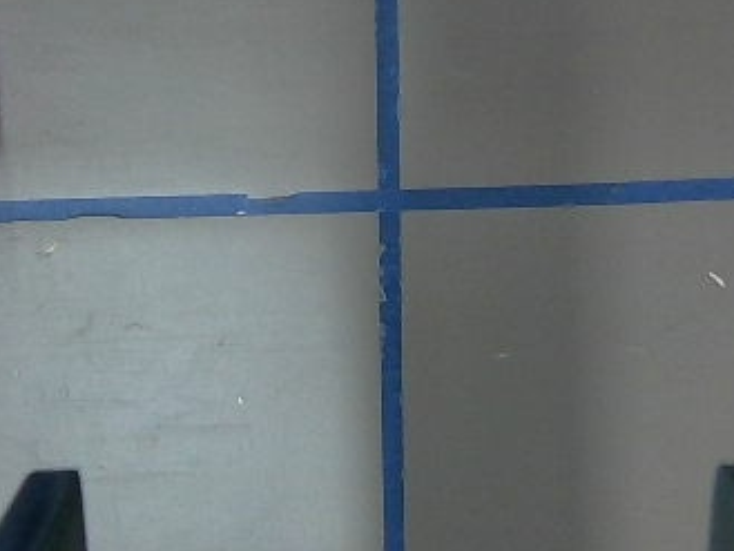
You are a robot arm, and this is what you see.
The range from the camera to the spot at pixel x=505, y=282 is 48cm.
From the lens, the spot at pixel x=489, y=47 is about 46cm away.
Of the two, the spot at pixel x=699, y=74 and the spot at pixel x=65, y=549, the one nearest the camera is the spot at pixel x=65, y=549.
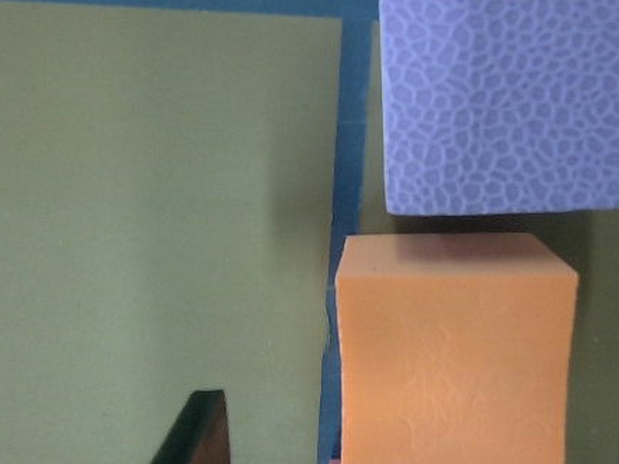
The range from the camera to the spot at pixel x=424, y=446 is 17cm.
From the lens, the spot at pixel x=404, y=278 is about 16cm away.
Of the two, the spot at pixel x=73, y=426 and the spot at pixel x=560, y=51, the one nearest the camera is the spot at pixel x=560, y=51.
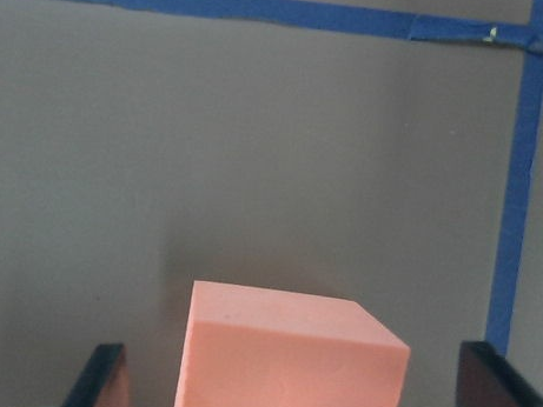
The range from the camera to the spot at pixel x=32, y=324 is 20cm.
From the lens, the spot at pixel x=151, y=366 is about 21cm away.
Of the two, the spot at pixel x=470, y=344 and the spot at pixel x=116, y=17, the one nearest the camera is the spot at pixel x=470, y=344.
